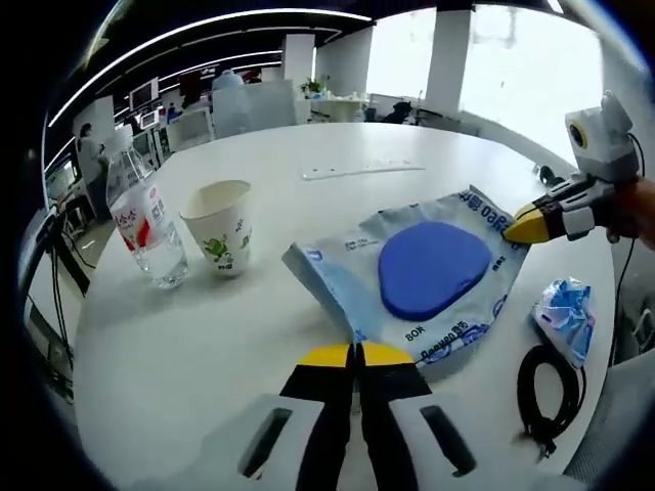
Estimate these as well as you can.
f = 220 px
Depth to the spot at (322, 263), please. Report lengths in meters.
~0.149 meters.
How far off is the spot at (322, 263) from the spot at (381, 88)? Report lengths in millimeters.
~4357 millimeters.
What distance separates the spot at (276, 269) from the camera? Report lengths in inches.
~8.6 inches.
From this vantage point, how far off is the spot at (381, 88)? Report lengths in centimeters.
~317.4 centimeters.
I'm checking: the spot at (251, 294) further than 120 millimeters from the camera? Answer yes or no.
Yes.
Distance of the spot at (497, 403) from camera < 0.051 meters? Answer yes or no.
No.
